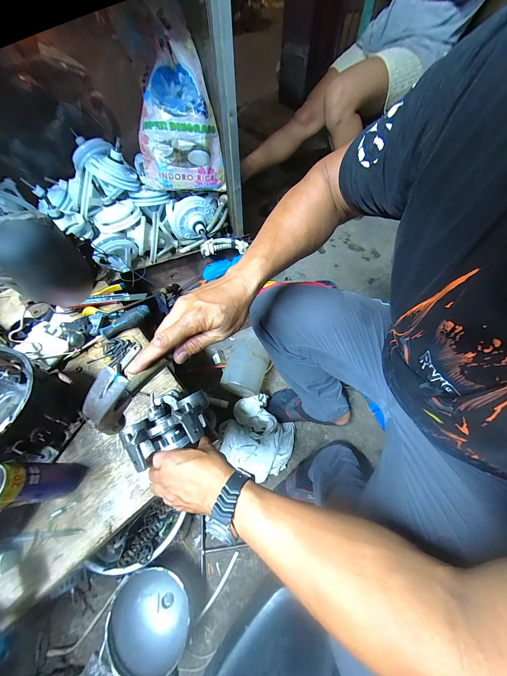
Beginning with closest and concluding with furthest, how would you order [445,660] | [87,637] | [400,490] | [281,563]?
1. [445,660]
2. [281,563]
3. [400,490]
4. [87,637]

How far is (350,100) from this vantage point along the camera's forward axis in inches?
30.54

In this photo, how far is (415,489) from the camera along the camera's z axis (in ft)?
1.02

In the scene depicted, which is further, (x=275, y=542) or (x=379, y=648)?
(x=275, y=542)

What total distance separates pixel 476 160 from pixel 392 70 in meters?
1.02

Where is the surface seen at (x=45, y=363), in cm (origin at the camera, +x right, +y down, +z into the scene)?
(-43.0, 5.2, 47.3)

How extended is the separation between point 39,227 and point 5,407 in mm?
373

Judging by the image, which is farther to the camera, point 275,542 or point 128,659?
point 128,659

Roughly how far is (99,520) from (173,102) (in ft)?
3.25

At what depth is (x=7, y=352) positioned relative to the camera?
38.6cm

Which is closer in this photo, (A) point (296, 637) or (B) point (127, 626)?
(A) point (296, 637)

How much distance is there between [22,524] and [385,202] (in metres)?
0.69

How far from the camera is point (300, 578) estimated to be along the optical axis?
21.4cm

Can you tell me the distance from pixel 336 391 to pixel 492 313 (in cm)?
43.7

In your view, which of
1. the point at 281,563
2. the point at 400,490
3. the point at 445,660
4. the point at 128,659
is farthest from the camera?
the point at 128,659

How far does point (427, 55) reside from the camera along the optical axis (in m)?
0.79

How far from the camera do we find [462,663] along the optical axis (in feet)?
0.48

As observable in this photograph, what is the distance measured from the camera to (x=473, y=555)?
250 millimetres

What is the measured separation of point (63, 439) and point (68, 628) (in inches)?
20.13

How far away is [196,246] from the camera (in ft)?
2.71

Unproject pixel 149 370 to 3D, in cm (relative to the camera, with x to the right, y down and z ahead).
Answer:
(-11.5, 3.6, 25.2)

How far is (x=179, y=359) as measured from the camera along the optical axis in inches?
10.57

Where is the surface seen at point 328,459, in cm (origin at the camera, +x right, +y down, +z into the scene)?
(18.5, 29.7, 56.0)
